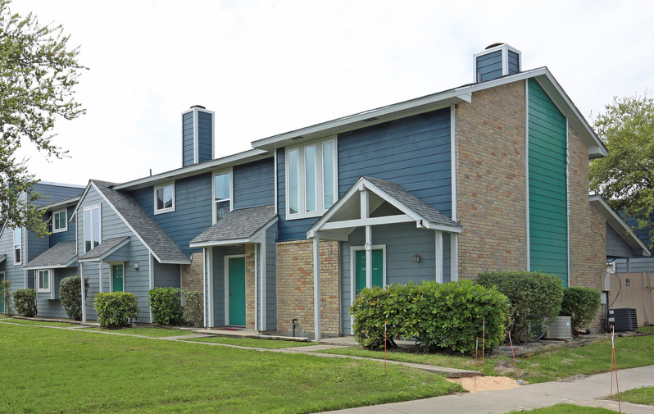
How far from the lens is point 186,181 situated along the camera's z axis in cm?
2257

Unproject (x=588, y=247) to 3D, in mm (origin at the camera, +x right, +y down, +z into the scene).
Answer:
(7634, 1193, 19256)

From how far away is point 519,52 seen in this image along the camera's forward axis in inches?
695

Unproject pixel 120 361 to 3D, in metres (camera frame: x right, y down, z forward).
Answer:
(-3.77, 2.82, 11.30)

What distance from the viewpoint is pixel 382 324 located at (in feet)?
42.4

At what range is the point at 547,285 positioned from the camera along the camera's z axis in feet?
45.8

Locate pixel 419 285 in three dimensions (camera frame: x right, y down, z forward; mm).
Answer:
(1878, 1616, 13170)

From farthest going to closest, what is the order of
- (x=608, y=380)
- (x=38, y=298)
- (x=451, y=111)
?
(x=38, y=298), (x=451, y=111), (x=608, y=380)

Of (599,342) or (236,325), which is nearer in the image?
(599,342)

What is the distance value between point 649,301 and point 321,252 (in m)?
11.9

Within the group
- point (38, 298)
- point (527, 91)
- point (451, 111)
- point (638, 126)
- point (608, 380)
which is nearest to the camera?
point (608, 380)

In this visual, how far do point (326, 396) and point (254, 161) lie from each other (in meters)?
12.2

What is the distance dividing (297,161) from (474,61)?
17.9 feet

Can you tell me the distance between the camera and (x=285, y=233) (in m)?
17.8

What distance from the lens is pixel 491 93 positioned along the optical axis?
618 inches

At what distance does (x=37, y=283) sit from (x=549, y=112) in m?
22.9

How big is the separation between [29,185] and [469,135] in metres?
9.48

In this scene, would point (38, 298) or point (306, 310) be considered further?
point (38, 298)

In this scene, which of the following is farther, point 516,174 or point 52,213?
point 52,213

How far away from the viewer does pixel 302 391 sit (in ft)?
28.5

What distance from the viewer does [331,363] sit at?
36.3ft

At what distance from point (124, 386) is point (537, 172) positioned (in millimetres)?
12595

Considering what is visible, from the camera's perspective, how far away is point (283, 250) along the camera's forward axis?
57.9ft
